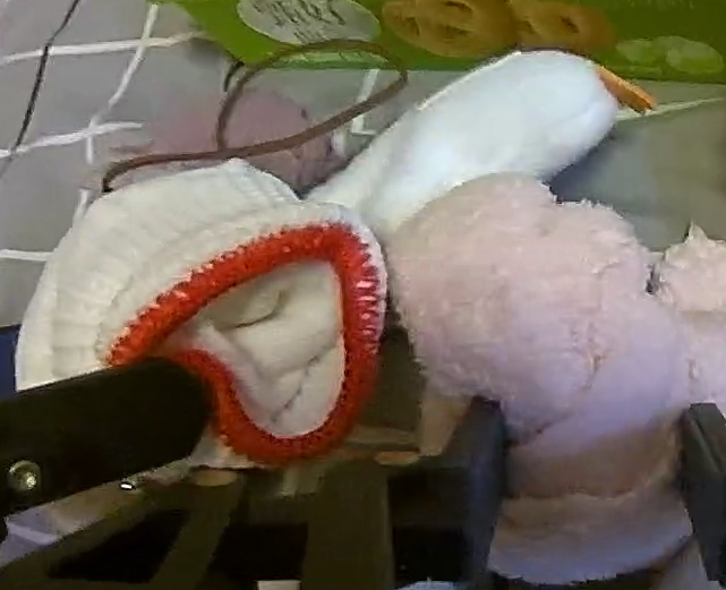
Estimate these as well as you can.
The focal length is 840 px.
What's the camera's distance to the point at [331, 1]?
Answer:
0.276 metres.
Can you tell me whether the point at [198, 302] or the point at [517, 8] is closer to the camera?
Answer:
The point at [198, 302].
Can you tell me which is farther away, the point at [224, 573] or the point at [574, 78]?
Answer:
The point at [574, 78].
Which is farther away in this picture, the point at [195, 151] or the point at [623, 19]?
Answer:
The point at [195, 151].
Estimate the real-world distance between the point at [517, 8] and the point at [574, 78].
Answer:
0.052 metres.
